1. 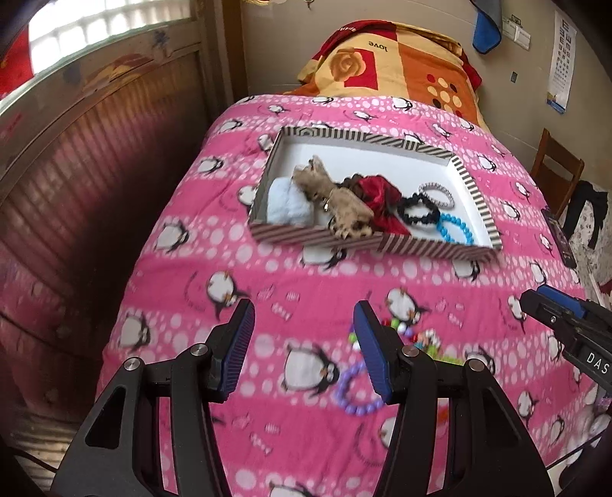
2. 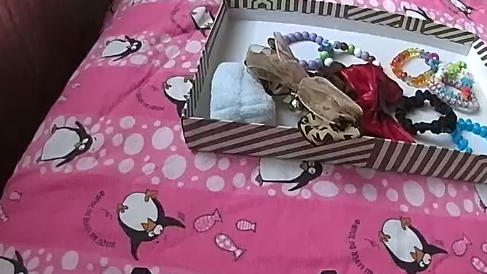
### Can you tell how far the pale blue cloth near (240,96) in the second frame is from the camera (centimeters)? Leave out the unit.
26.9

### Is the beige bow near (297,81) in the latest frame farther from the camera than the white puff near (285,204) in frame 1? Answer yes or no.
Yes.

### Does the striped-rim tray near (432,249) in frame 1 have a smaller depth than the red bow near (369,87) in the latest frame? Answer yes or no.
Yes.

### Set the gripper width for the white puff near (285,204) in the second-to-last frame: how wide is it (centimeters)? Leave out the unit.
5.0

